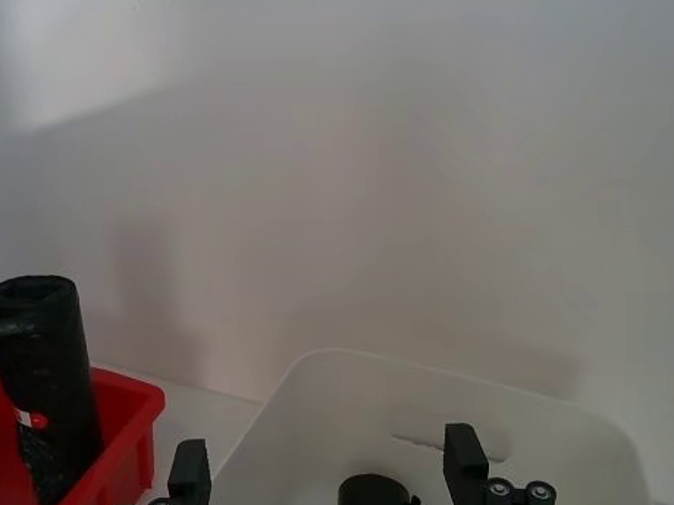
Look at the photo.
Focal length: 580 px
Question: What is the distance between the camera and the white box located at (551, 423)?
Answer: around 335 mm

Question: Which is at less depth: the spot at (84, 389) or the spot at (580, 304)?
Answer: the spot at (84, 389)

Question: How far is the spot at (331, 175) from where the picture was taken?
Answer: around 397 mm

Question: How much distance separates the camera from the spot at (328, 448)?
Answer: around 385 mm

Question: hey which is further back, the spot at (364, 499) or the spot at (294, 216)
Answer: the spot at (294, 216)

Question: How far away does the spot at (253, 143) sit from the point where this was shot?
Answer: around 403 mm

